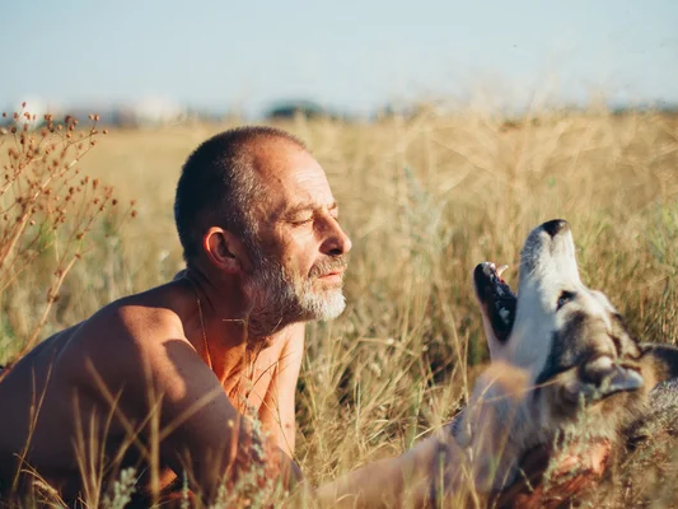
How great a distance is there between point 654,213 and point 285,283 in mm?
2886

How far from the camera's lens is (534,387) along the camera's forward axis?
2.50 m

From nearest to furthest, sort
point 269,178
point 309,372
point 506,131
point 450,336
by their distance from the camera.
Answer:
point 269,178 → point 309,372 → point 450,336 → point 506,131

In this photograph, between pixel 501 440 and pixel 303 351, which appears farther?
pixel 303 351

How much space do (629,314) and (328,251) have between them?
5.83ft

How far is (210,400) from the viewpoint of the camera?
2.49 meters

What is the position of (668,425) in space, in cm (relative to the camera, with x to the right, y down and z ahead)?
(116, 60, 262)

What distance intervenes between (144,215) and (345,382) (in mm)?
7342

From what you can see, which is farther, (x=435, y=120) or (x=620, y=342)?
(x=435, y=120)

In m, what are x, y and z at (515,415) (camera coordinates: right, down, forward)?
(0.62, 0.57, 2.62)

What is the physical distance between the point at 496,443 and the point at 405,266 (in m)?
2.52

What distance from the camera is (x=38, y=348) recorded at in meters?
3.12

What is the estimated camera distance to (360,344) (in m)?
4.33

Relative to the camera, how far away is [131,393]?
258 centimetres

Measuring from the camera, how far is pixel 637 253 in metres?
4.25

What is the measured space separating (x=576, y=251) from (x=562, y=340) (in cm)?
140

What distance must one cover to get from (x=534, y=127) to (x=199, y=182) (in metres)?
3.82

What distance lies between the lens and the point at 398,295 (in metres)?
4.85

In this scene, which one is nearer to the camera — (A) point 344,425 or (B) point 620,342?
(B) point 620,342

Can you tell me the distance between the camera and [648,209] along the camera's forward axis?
5193 millimetres

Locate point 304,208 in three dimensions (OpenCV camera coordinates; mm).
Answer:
(-143, -193, 3081)

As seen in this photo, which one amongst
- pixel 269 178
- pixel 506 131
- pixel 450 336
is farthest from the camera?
pixel 506 131

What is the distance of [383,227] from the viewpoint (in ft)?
21.7
